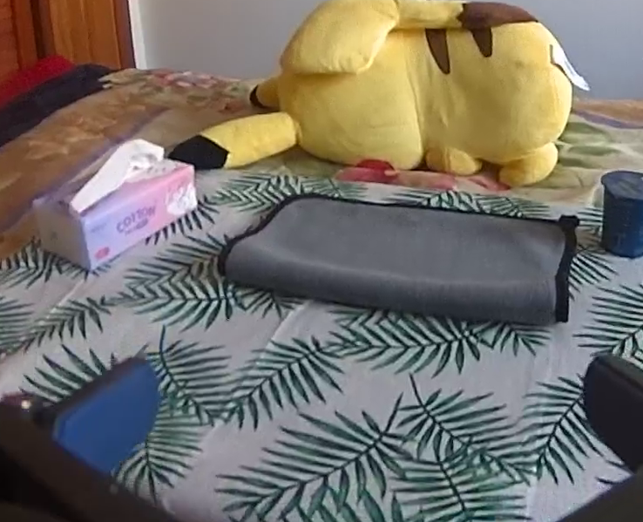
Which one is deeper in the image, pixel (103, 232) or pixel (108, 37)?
pixel (108, 37)
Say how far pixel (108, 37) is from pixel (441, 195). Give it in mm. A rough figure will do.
1567
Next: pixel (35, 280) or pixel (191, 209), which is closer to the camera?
pixel (35, 280)
